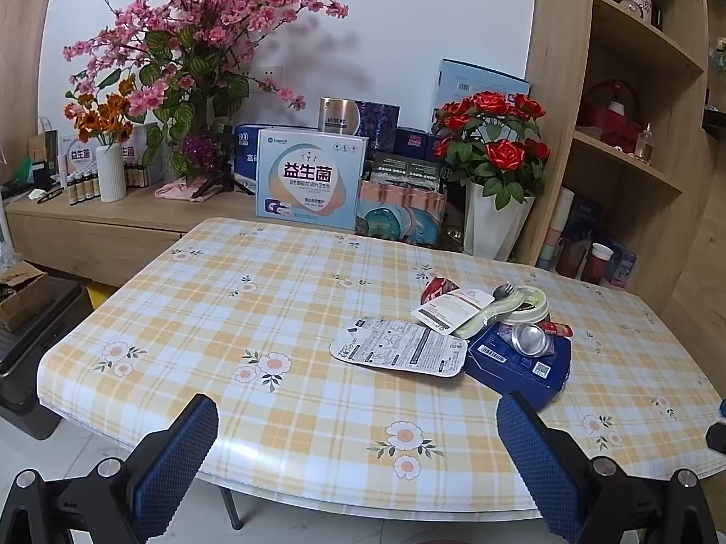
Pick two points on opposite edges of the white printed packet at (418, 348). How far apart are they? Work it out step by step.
Actual size ≈ 17.3 cm
Endpoints: (335, 337), (466, 355)
Apparent size = sqrt((466 - 335)^2 + (355 - 337)^2) = 132 px
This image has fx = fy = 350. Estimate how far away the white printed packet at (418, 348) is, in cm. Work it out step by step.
Depth = focal length * actual size / apparent size = 350 * 17.3 / 132 = 45.9 cm
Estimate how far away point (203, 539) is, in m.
0.57
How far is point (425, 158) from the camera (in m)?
0.94
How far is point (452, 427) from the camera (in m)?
0.35
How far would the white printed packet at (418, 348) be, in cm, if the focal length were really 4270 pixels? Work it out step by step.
Depth = focal length * actual size / apparent size = 4270 * 17.3 / 132 = 559.6 cm
